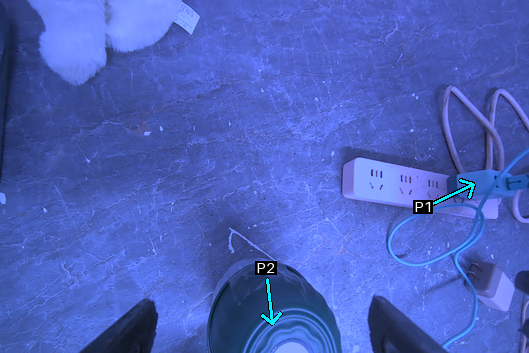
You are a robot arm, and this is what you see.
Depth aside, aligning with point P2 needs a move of 0.2 inches right and 1.2 inches down.
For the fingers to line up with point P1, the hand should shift 9.7 inches right.
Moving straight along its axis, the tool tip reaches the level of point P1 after 6.6 inches.
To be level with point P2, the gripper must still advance 0.6 inches.
